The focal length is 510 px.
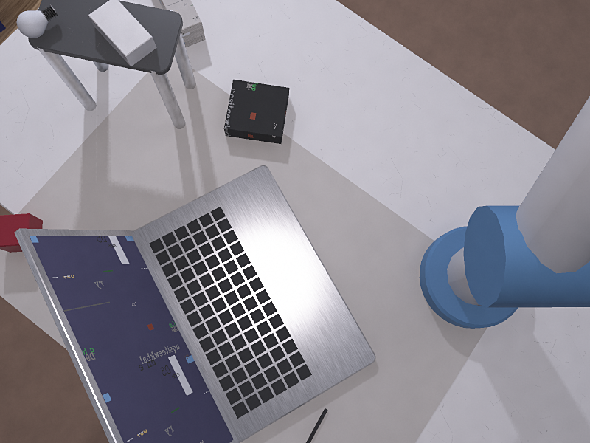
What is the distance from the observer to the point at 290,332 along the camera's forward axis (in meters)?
0.688

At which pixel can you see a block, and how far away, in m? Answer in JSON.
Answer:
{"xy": [12, 225], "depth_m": 0.674}

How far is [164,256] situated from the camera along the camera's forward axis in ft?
2.307

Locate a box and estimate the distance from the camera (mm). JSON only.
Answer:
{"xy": [257, 111], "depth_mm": 743}

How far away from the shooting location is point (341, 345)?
687mm

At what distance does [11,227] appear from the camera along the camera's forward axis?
2.208 ft

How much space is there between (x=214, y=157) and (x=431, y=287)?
1.183 ft

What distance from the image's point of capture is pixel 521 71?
171.4cm

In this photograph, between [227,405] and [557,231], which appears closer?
[557,231]

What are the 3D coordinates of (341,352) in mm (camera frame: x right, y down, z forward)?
(63, 176, 685)

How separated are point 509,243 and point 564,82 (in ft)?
4.906

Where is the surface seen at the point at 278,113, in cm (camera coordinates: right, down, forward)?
(-2.4, -15.8, 74.4)

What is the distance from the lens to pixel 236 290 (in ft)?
2.289

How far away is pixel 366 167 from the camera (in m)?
0.761

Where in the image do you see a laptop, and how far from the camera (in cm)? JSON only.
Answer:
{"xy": [198, 316], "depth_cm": 68.7}

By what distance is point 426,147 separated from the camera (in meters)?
0.773

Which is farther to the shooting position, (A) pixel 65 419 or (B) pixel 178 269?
(A) pixel 65 419

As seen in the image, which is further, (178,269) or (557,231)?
(178,269)

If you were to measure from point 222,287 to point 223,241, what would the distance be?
0.064 m

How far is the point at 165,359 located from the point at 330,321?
0.221 meters

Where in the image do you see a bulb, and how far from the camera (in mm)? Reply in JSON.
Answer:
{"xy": [35, 21], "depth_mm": 578}
